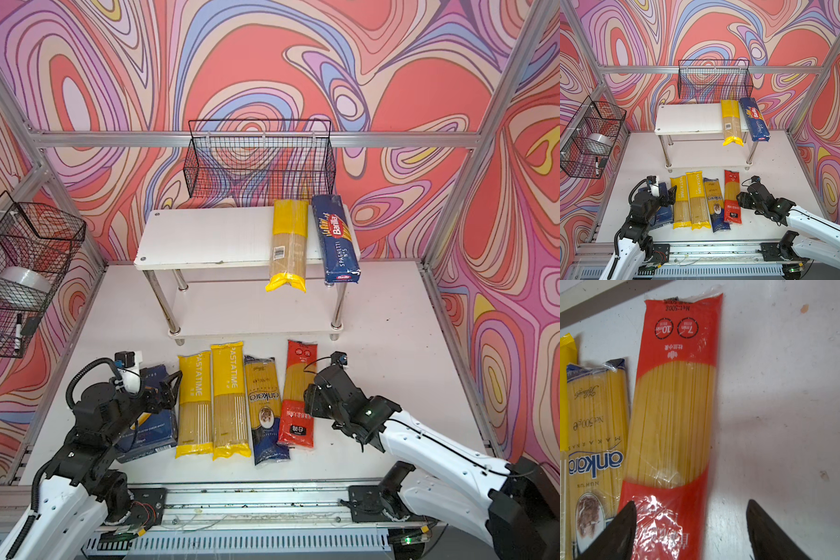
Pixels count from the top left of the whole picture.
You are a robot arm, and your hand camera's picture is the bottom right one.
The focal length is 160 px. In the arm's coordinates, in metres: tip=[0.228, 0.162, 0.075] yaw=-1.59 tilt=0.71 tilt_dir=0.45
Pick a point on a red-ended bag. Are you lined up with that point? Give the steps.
Red-ended bag: pixel (675, 415)
Where the gripper would land if lowered straight down: (708, 487)
Offset right in the picture ≈ -0.026 m
Offset up in the picture ≈ 0.062 m
Picture right, in the arm's axes = (cos(yaw), sin(yaw)) = (cos(-1.59), sin(-1.59)) = (-0.019, -1.000)
Picture up, in the arm's axes = (-sin(yaw), cos(yaw)) = (1.000, -0.019)
Move = offset right × picture right + offset up × picture up = -0.026 × (-0.019, -1.000) + 0.062 × (1.000, -0.019) = (0.062, 0.025) m
Target = tip + move = (0.228, 0.162) + (0.062, 0.025) = (0.290, 0.187) m
Distance to move = √(0.062² + 0.025²) = 0.067 m
Lined up (within 0.02 m)? 0.067 ≥ 0.02, so no
